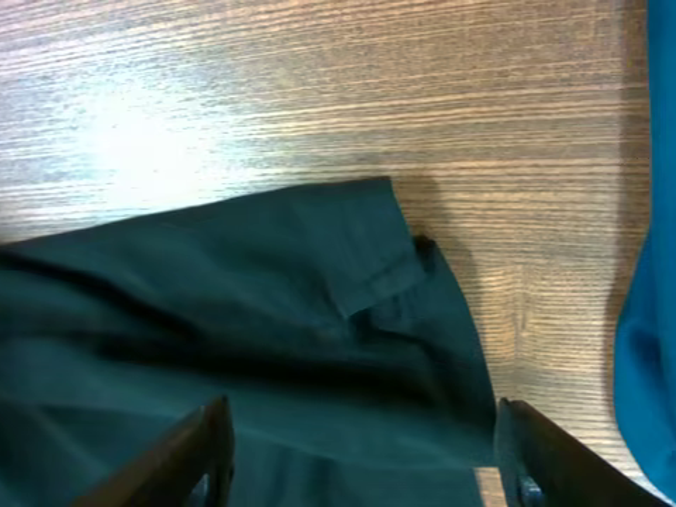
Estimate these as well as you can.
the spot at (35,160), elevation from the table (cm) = 0.0
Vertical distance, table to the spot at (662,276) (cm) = 1.9
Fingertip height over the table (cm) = 11.4
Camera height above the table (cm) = 19.6
